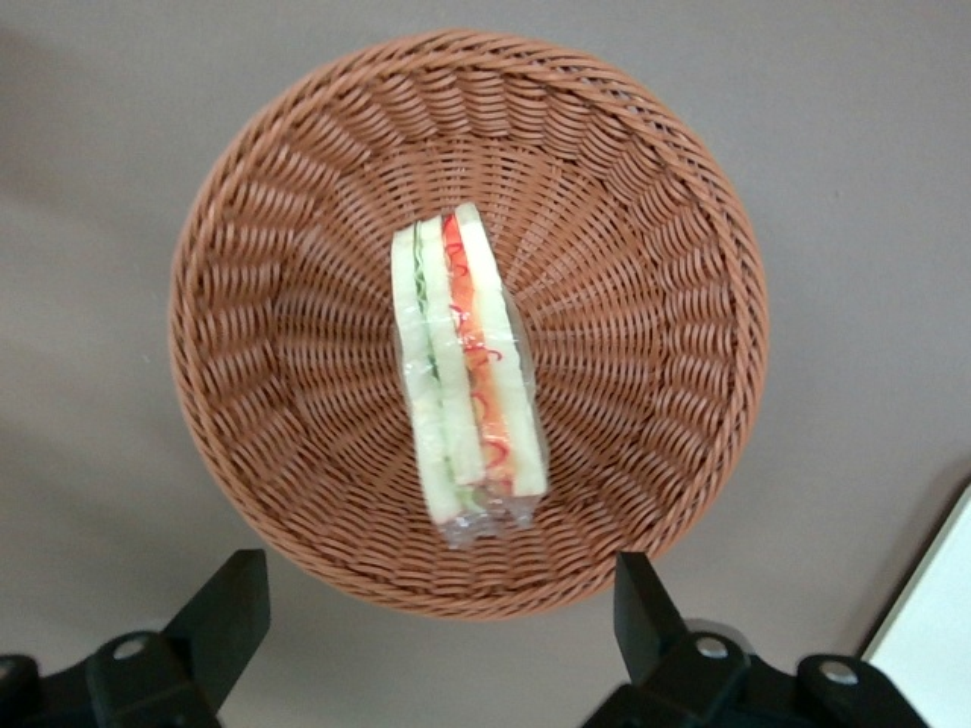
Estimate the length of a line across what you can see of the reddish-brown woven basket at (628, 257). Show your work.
True span ≈ 29.0 cm
Opposite edges: (220, 482), (715, 164)
Span in the image = sqrt((715 - 220)^2 + (482 - 164)^2) = 588 px
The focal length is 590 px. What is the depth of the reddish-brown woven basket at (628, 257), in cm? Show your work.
Distance = focal length * true span / span in the image = 590 * 29.0 / 588 = 29.1 cm
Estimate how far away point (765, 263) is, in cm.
32.7
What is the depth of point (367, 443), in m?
0.346
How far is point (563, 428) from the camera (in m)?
0.339
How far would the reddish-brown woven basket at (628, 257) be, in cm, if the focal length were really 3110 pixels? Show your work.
Distance = focal length * true span / span in the image = 3110 * 29.0 / 588 = 153.4 cm
